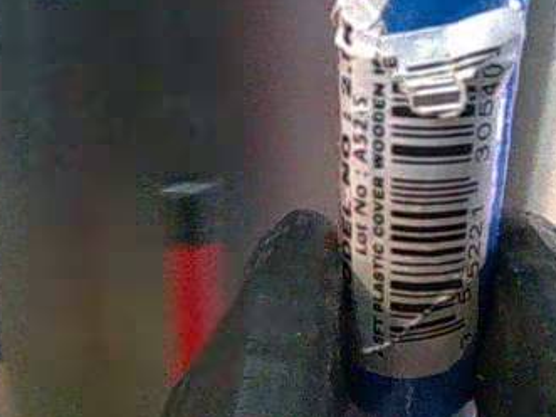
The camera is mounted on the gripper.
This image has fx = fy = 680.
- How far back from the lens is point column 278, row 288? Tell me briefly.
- From the lens, point column 278, row 288 is about 7.3 cm away.
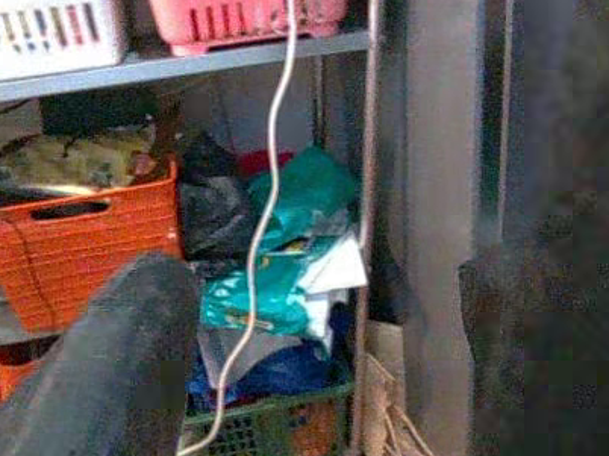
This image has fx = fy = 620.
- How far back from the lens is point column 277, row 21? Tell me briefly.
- From the lens, point column 277, row 21 is about 79.4 cm away.
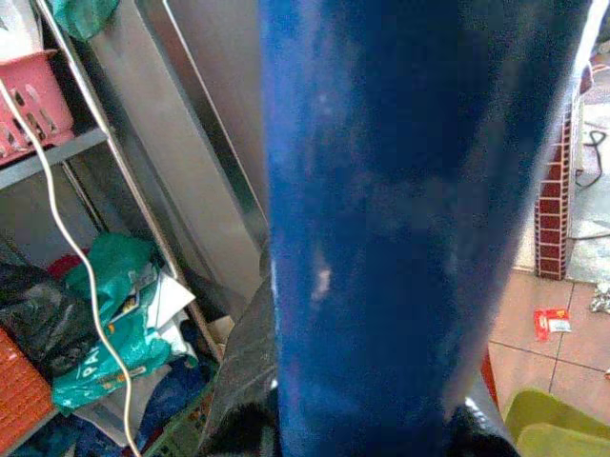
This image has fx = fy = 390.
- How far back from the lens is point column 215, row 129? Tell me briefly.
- From the lens, point column 215, row 129 is about 58.9 cm away.
